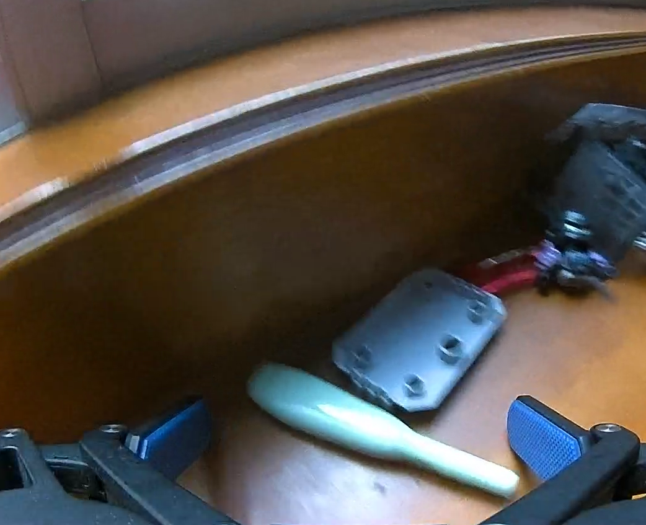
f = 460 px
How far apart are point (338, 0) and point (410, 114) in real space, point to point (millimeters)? 119 millimeters
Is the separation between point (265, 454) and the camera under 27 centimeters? yes
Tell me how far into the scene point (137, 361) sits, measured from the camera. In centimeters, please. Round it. 14 centimeters
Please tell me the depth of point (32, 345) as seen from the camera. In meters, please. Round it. 0.12 meters
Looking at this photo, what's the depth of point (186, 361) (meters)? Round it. 0.16 meters
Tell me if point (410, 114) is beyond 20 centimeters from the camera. no
